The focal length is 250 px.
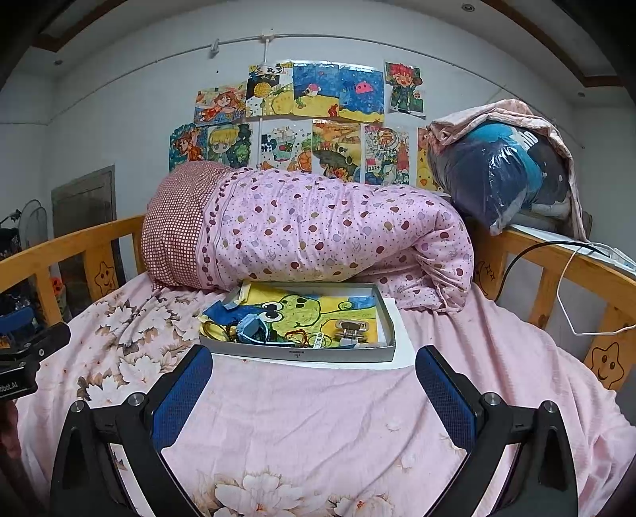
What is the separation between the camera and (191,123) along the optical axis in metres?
1.03

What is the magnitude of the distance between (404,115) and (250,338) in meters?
1.35

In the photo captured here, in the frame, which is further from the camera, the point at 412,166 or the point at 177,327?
the point at 412,166

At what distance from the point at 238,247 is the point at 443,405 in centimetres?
53.3

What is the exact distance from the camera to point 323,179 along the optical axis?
703mm

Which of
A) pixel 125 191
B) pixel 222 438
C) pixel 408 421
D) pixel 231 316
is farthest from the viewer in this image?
pixel 125 191

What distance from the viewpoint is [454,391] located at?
7.1 cm

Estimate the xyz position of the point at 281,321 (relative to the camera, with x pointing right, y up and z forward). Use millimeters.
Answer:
(-68, -93, 506)

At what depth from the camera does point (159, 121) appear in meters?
1.00

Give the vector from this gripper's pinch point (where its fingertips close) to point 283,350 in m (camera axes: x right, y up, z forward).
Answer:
(-0.051, -0.082, 0.252)

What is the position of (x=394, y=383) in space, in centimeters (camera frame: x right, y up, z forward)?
(12.2, -16.0, 32.9)

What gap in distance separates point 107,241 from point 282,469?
0.72 meters

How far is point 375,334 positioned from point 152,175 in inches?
56.60

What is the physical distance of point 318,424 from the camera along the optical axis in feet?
0.88

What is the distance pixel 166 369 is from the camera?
0.34 meters

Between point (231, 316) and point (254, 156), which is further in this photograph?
point (254, 156)

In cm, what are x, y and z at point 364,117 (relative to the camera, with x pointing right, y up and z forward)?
(26.7, 84.4, 107.9)

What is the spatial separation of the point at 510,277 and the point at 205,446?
2.215ft

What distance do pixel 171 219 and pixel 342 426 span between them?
2.083 ft

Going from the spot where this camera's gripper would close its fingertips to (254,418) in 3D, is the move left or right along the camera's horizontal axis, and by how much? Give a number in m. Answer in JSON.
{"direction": "left", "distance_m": 0.078}

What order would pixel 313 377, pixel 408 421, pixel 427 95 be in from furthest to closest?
pixel 427 95 > pixel 313 377 > pixel 408 421

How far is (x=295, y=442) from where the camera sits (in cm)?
24.1

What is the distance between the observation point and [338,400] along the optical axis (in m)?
0.31

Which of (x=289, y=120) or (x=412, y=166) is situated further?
(x=412, y=166)

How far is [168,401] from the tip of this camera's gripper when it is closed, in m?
0.08

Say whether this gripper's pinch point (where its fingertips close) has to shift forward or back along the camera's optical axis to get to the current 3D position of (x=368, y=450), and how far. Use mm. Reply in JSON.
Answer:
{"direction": "forward", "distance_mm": 94}

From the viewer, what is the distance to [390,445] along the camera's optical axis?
22.6 cm
